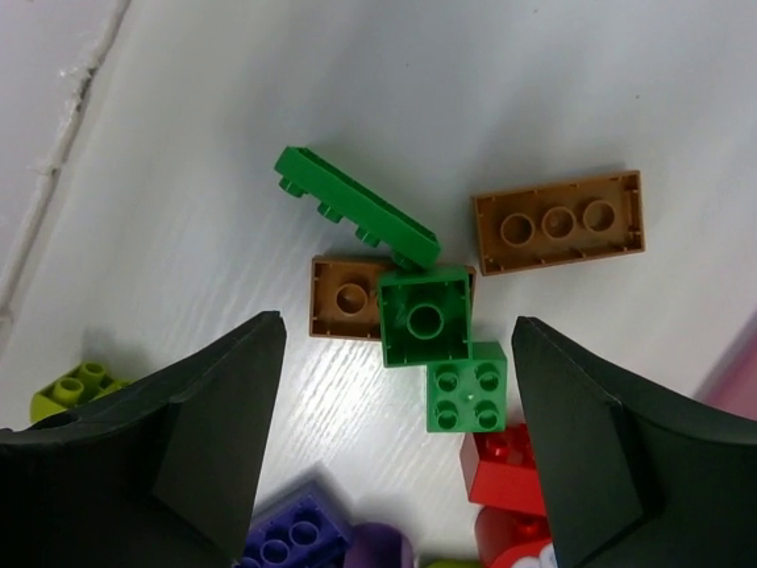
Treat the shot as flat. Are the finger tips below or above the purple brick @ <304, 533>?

The finger tips appear above the purple brick @ <304, 533> in the shot.

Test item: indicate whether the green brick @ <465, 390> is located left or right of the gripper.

That's right.

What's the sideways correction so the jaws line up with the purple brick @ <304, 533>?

Should be 4.1 centimetres left.

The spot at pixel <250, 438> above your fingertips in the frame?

No.

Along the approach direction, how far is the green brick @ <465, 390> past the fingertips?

About 1.3 centimetres, forward only.

